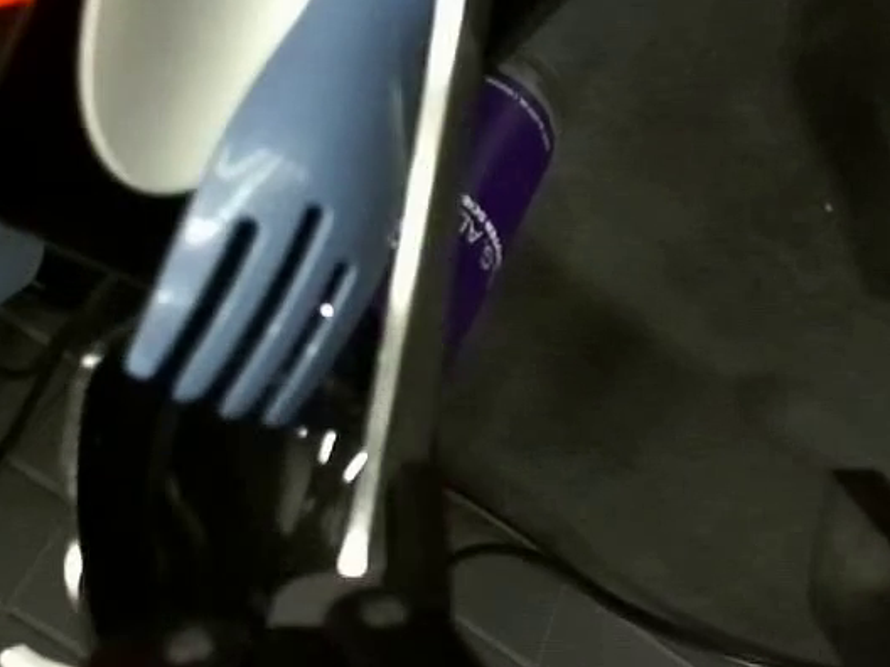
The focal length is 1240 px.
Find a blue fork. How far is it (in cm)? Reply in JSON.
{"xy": [284, 236], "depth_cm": 15.6}
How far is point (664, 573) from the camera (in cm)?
51.7
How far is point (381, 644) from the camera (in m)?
0.118
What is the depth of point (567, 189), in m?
0.381
